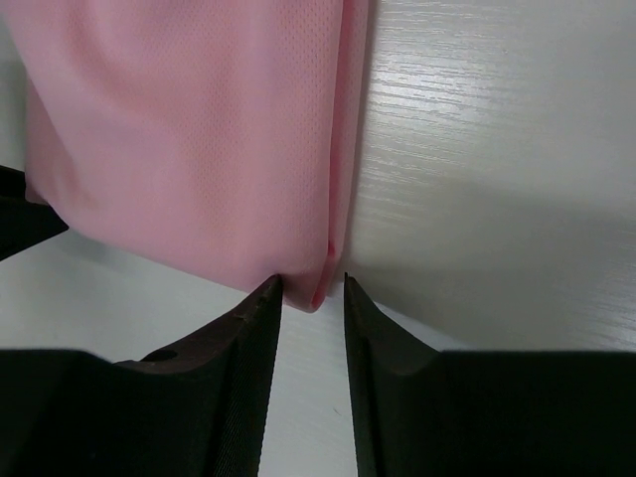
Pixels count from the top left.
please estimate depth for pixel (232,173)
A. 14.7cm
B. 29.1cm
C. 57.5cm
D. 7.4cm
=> A
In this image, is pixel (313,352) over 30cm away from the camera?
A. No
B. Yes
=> A
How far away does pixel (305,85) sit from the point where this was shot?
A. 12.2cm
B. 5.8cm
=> A
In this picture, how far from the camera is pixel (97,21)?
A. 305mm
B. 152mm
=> B
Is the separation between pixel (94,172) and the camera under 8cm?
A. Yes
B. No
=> B
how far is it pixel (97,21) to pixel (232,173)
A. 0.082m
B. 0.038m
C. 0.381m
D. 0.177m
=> A
